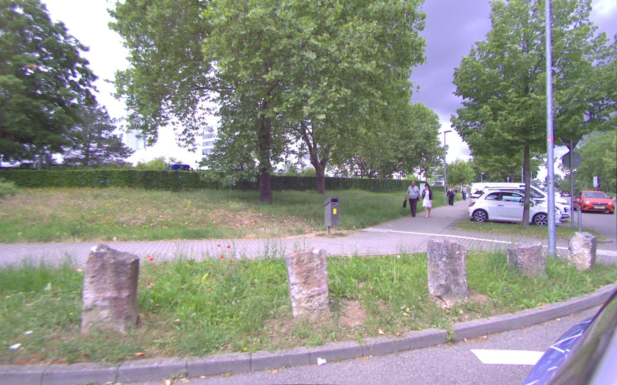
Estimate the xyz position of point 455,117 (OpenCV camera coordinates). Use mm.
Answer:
(5661, -2563, 11964)

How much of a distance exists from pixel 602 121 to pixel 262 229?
1108 cm

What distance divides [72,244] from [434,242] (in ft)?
28.7

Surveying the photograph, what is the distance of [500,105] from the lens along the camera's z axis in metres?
11.2

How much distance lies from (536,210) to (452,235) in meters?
6.35

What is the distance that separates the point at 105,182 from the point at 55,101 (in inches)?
356

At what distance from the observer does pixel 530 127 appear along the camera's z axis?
1165 centimetres

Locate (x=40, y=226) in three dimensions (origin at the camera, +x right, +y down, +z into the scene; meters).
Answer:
(-6.71, 0.94, 8.13)

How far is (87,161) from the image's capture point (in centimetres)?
4278

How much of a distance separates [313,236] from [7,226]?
785 centimetres

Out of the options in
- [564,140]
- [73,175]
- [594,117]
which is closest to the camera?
[594,117]

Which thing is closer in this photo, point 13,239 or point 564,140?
point 13,239

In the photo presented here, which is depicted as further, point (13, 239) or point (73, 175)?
point (73, 175)

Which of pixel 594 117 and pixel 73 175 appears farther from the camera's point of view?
pixel 73 175

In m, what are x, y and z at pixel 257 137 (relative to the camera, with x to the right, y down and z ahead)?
(-2.66, -2.83, 18.33)

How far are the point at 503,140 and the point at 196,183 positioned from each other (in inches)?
759

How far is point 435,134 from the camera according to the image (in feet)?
119

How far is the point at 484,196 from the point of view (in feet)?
48.5

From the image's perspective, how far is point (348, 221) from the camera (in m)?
11.8

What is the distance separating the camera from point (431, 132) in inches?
1426

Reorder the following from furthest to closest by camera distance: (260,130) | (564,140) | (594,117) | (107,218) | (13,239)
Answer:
(260,130)
(564,140)
(594,117)
(107,218)
(13,239)

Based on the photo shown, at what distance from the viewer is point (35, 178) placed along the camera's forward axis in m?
20.1

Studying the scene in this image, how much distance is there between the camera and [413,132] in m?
36.5
